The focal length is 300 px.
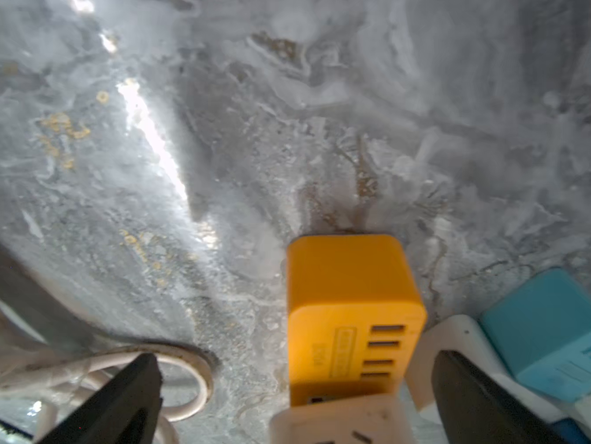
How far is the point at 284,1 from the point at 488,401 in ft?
0.355

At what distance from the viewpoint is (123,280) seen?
0.420 feet

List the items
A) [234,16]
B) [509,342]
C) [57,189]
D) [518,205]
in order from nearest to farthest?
[234,16] → [57,189] → [518,205] → [509,342]

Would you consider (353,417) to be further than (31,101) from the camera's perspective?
Yes

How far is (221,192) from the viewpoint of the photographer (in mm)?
106

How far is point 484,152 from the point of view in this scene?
0.106 m

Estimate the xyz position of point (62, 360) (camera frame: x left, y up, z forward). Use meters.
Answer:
(0.103, -0.057, 0.136)

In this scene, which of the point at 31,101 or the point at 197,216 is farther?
the point at 197,216

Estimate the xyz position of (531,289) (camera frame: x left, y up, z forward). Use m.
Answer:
(-0.121, -0.032, 0.151)

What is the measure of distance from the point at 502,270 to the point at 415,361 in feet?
0.217

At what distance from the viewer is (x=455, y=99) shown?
3.69 inches

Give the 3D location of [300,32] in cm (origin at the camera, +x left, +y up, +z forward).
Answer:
(-0.1, 4.9, 7.9)

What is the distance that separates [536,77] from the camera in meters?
0.091

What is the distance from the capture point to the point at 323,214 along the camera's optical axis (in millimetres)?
116

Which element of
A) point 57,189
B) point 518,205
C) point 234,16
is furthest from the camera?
point 518,205

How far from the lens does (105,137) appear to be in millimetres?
91

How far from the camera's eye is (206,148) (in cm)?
9.6

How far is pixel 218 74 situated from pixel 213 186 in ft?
0.117

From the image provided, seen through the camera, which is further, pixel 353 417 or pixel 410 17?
pixel 353 417

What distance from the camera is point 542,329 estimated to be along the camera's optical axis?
5.59 inches

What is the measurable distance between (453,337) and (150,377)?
0.479ft

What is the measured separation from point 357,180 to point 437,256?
0.059m

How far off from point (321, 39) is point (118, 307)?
134mm
